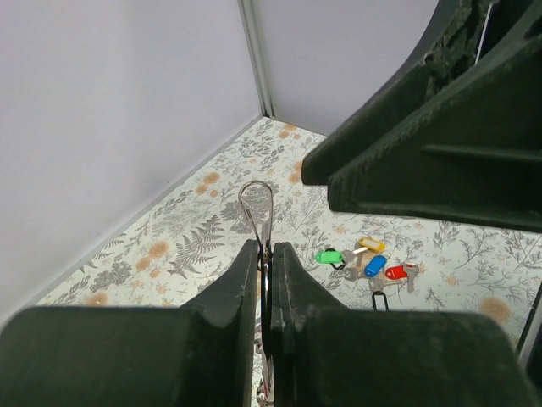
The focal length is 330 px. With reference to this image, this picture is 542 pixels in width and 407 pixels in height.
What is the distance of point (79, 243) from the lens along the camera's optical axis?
0.692m

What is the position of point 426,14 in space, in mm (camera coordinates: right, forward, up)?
(261, 553, 329)

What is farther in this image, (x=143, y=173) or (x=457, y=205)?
(x=143, y=173)

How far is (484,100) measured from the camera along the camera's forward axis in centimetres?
10.2

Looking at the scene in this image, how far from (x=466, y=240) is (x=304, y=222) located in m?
0.286

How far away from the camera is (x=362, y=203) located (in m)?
0.111

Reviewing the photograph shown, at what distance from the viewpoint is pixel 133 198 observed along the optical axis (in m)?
0.752

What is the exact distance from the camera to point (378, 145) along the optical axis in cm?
10.9

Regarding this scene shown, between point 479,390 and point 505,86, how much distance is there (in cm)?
10.4

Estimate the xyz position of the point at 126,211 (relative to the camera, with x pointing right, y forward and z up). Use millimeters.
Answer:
(-334, 746, -8)

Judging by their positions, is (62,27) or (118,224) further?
(118,224)

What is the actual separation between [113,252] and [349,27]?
26.28 inches

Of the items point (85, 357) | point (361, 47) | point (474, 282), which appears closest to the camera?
point (85, 357)

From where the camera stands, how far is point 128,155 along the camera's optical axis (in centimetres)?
70.0

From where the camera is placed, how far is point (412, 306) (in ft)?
1.659

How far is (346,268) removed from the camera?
22.31 inches

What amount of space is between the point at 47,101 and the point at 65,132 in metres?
0.060

